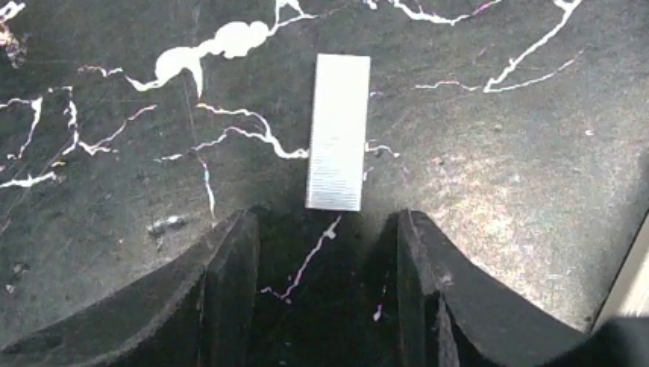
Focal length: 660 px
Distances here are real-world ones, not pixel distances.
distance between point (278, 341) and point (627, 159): 92 mm
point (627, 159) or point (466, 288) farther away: point (627, 159)
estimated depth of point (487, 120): 155 mm
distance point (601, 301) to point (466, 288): 71 mm
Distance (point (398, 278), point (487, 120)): 43 mm
